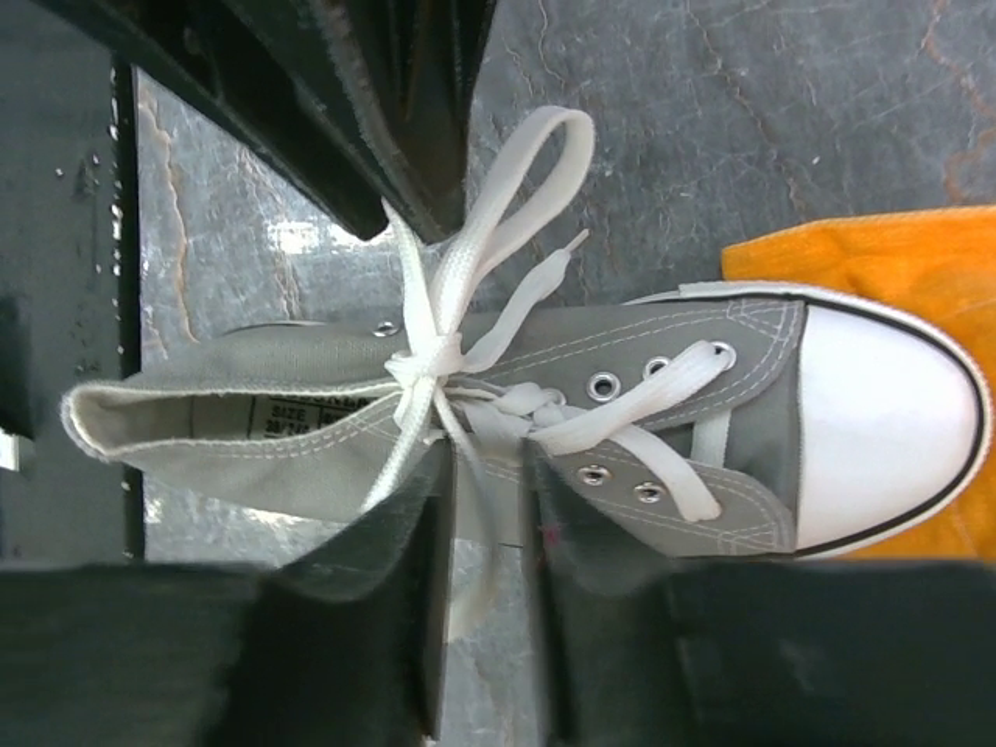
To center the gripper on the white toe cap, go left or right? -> right
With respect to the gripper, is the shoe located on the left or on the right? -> right
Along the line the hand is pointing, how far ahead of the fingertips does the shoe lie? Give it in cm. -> approx. 1.9 cm
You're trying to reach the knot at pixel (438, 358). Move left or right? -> left
